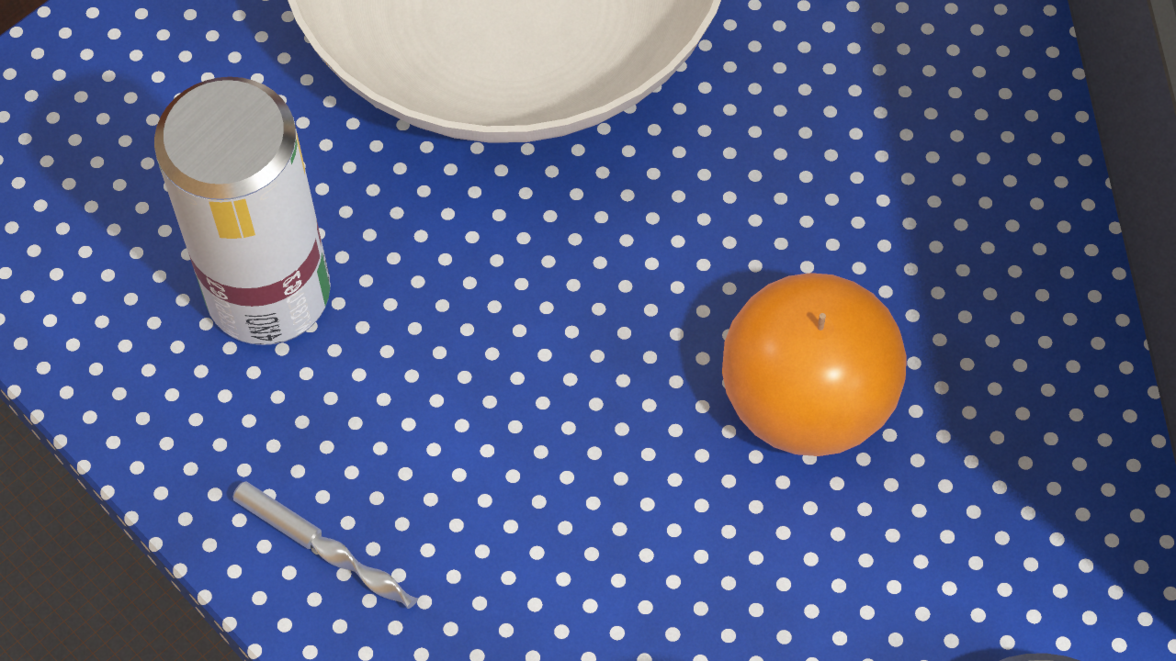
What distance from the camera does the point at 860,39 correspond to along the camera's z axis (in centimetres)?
108.2

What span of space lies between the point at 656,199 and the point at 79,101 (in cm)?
25.8

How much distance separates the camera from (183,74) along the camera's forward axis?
42.39 inches

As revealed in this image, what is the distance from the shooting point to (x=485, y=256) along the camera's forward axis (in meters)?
1.036

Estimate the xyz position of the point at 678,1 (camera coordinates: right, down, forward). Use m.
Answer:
(0.040, -0.144, 1.066)

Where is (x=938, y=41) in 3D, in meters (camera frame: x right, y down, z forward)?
(0.156, -0.128, 1.081)

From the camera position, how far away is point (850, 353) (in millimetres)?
942

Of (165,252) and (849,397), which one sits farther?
(165,252)

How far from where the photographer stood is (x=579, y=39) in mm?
1078

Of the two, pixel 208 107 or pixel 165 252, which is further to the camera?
pixel 165 252

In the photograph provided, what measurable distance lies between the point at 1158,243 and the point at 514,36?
0.311 m

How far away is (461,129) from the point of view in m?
0.998

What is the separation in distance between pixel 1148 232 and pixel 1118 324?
0.279 feet

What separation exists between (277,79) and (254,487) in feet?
0.648

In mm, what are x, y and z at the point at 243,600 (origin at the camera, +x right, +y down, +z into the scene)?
(-138, 108, 969)

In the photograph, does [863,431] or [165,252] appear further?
[165,252]

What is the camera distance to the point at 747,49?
3.544 ft

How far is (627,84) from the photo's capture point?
104.9 centimetres

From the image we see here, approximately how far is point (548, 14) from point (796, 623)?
0.989 feet

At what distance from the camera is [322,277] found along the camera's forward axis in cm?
100.4

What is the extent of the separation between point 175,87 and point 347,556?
0.240 meters
